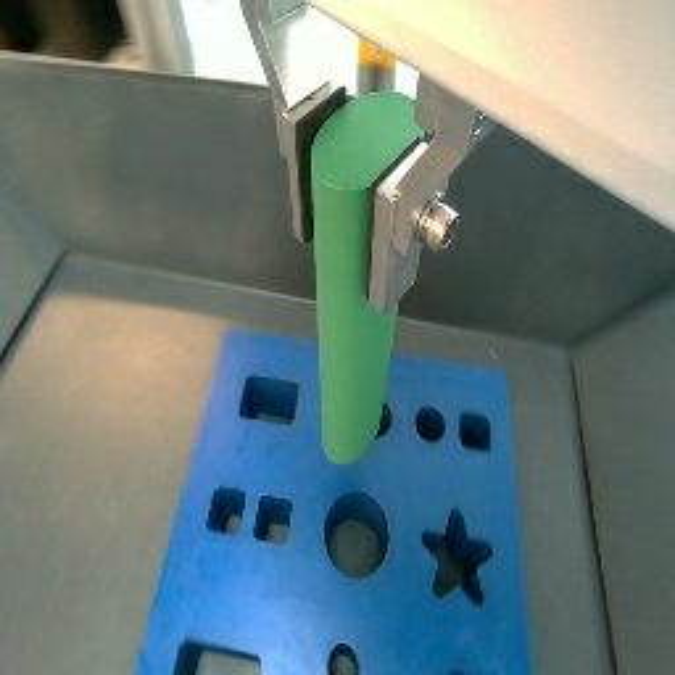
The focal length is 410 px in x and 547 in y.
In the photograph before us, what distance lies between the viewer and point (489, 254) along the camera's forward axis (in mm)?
364

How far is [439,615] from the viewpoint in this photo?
0.829ft

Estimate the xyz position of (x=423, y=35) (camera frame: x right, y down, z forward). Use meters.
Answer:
(0.017, -0.042, 0.076)

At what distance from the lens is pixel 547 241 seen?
345mm

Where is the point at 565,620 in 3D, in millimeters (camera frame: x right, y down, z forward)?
(171, 155, 296)

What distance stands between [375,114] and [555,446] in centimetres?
31.3

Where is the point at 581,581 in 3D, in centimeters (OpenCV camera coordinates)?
(19.0, 13.9, 30.8)

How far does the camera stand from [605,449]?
33.4 centimetres

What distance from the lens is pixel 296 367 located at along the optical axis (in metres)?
0.332

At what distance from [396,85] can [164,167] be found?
0.219 metres

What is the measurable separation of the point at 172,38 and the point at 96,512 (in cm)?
31.7

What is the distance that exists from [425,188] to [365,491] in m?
0.209

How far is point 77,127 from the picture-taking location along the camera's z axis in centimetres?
36.6

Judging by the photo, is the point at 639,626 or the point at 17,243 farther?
the point at 17,243

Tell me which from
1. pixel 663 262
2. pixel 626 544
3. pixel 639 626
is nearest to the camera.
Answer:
pixel 639 626

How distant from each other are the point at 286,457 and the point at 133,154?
25.3 cm

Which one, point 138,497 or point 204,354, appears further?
point 204,354

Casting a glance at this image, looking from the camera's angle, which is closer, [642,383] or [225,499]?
[225,499]

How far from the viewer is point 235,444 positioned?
303mm

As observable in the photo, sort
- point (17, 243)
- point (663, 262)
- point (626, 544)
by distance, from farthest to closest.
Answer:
point (17, 243) > point (663, 262) > point (626, 544)

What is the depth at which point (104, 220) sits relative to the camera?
16.62 inches

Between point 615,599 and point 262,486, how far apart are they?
26.0 cm

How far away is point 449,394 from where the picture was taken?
32.1 cm
